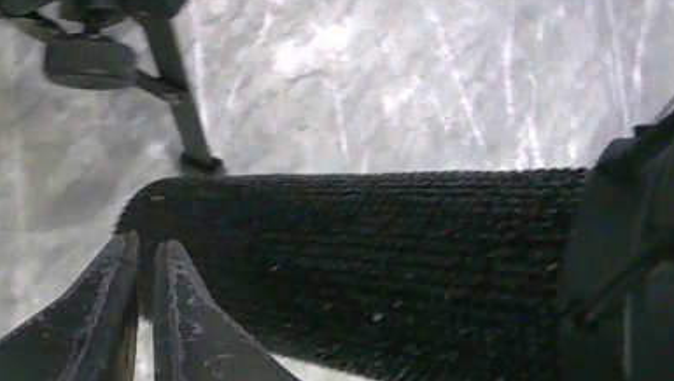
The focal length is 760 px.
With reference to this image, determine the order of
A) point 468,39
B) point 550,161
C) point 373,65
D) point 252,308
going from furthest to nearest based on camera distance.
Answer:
point 550,161 → point 468,39 → point 373,65 → point 252,308

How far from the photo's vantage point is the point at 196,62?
278 mm

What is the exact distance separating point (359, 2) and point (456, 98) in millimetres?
83

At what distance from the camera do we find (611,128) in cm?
53.8

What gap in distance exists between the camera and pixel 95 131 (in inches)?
9.64

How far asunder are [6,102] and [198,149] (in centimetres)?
7.2

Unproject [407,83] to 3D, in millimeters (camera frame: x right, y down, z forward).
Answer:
(31, -52, 374)

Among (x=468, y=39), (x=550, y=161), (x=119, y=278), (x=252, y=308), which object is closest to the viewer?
(x=119, y=278)

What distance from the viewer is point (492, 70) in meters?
0.432

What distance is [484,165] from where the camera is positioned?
0.423 metres

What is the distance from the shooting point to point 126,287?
11.8cm

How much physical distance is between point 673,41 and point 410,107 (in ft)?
1.081

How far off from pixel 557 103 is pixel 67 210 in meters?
0.333

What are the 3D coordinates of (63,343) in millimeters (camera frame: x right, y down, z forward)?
(-33, 19, 87)

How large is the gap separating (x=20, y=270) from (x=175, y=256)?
12.0 cm

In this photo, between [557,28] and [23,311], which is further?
[557,28]

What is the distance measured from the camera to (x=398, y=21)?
0.371 metres

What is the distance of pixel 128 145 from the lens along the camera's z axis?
0.255 meters

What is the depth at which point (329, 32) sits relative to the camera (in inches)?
13.18

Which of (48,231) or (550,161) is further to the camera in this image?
(550,161)

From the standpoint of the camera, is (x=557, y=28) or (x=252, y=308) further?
(x=557, y=28)

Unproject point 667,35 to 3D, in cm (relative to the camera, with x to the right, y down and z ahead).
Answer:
(23.7, -11.5, 61.2)
